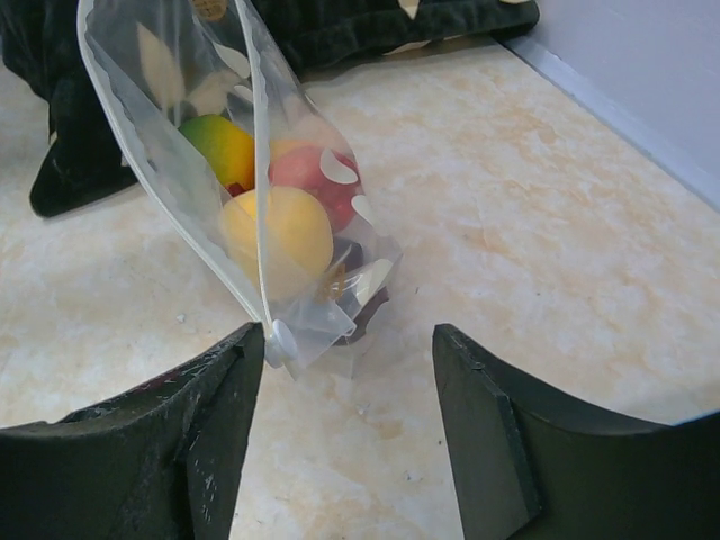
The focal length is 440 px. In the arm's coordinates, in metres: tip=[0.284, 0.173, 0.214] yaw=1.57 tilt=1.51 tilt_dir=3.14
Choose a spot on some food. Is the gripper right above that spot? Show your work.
Food: at (218, 140)
Spot straight below the gripper: (336, 471)
Error right in the picture ≈ -0.083 m
Error up in the picture ≈ 0.164 m
Picture right, in the arm's axes = (cos(yaw), sin(yaw)) = (cos(1.57), sin(1.57)) = (0.001, 1.000)
Picture up, in the arm's axes = (-sin(yaw), cos(yaw)) = (-1.000, 0.001)
Move = error right × picture right + error up × picture up = -0.083 × (0.001, 1.000) + 0.164 × (-1.000, 0.001) = (-0.164, -0.083) m
Target = tip + move = (0.284, 0.173) + (-0.164, -0.083) = (0.120, 0.090) m
Distance to move = √((-0.164)² + (-0.083)²) = 0.184 m
Lined up (within 0.02 m)? 0.184 ≥ 0.02, so no
